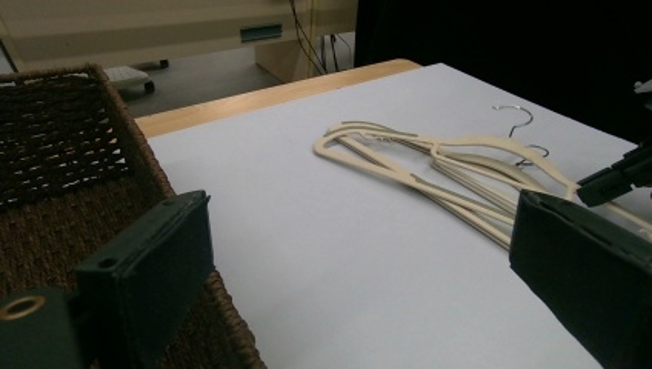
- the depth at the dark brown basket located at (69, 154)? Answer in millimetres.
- around 311 millimetres
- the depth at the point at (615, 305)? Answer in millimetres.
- around 65 millimetres
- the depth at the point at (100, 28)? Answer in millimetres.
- around 1168 millimetres
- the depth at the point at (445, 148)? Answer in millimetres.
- around 447 millimetres
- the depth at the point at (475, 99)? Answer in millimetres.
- around 583 millimetres
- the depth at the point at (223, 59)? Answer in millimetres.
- around 2178 millimetres
